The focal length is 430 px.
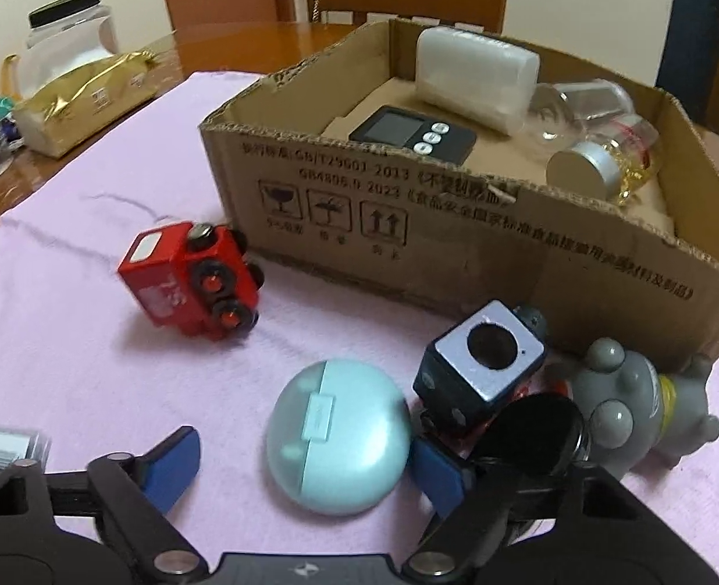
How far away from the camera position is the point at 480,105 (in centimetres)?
27.6

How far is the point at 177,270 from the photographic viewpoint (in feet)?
0.507

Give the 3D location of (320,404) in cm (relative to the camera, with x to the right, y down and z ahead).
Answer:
(-1.3, 3.7, 14.0)

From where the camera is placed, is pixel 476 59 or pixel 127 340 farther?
pixel 476 59

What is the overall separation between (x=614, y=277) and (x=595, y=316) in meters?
0.022

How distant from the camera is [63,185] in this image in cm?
28.4

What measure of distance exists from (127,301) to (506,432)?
0.616 feet

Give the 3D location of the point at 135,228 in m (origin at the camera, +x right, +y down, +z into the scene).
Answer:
(-0.137, -0.042, 0.240)

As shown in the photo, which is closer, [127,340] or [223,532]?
[223,532]

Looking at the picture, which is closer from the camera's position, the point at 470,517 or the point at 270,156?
the point at 470,517

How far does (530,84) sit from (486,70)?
3.2 cm

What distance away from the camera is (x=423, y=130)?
0.252 m

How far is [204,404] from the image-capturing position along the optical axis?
16.5 cm

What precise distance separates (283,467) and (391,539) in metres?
0.046

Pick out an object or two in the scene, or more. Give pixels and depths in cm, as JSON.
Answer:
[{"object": "smooth teal plastic case", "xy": [338, 438], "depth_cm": 13.2}, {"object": "rough corrugated cardboard box", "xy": [466, 246], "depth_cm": 16.1}, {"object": "glossy red toy train", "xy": [190, 287], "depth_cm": 16.2}]

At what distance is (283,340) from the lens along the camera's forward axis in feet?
0.612

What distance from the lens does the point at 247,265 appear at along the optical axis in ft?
0.595

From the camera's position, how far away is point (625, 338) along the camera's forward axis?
15.3cm
